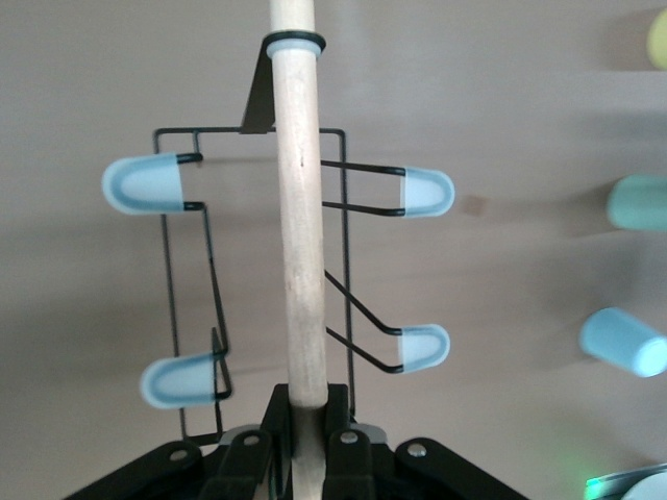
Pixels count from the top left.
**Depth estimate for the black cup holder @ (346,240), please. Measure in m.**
0.474

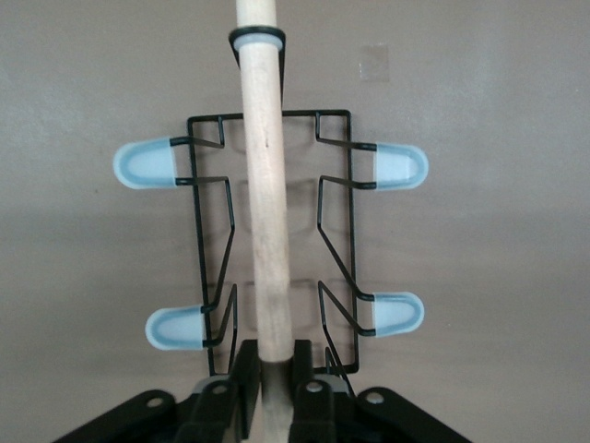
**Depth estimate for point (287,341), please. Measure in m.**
0.137

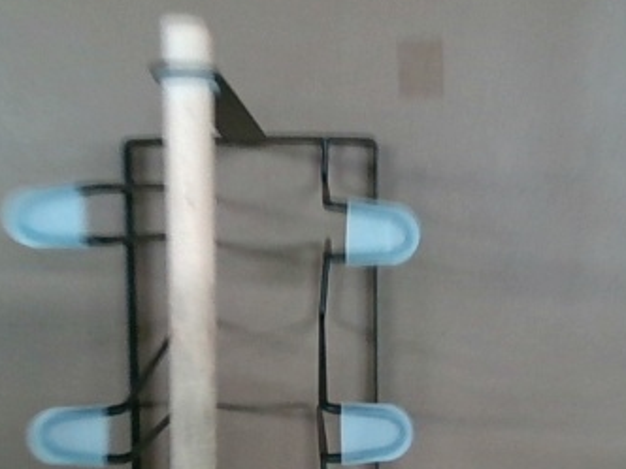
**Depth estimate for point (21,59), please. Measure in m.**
0.393

